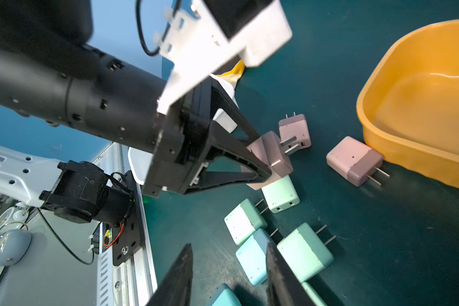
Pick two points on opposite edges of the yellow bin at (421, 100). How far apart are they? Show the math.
True span ≈ 16.0 cm
Opposite edges: (421, 28), (421, 173)
Apparent span = 173 - 28 = 145 px
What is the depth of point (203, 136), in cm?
12.3
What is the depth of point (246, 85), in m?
0.436
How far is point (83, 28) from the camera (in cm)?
9.6
